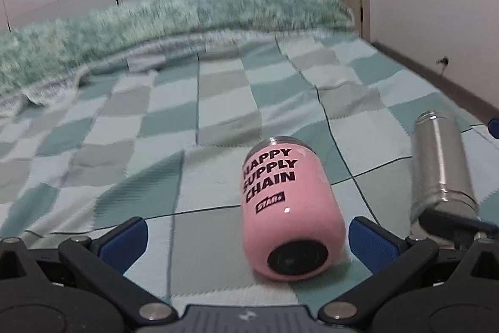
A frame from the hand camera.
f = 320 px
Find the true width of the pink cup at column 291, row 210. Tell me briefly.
I'd put it at 7.5 cm.
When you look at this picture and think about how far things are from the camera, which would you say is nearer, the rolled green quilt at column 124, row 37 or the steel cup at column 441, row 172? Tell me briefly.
Pretty sure it's the steel cup.
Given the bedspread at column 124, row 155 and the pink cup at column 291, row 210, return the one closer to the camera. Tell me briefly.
That would be the pink cup.
